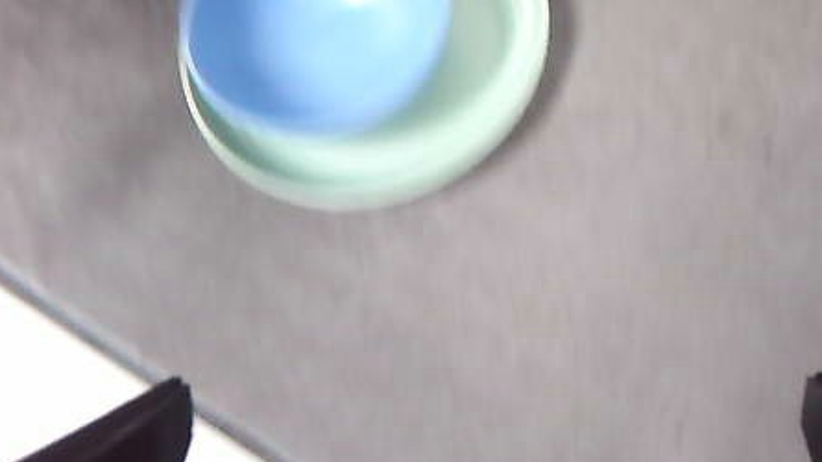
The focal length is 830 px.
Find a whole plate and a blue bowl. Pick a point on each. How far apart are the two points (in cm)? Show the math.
Whole plate: pixel (471, 104), depth ≈ 44.0 cm
Blue bowl: pixel (316, 2), depth ≈ 45.9 cm
Difference across the image ≈ 10.4 cm
Depth difference = 45.9 − 44.0 = 1.9 cm
Straight-line distance = √(difference across the image² + depth difference²) = √(10.4² + 1.9²) = 10.6 cm
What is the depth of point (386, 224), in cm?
43.1
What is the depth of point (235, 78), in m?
0.424
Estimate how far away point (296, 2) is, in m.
0.457
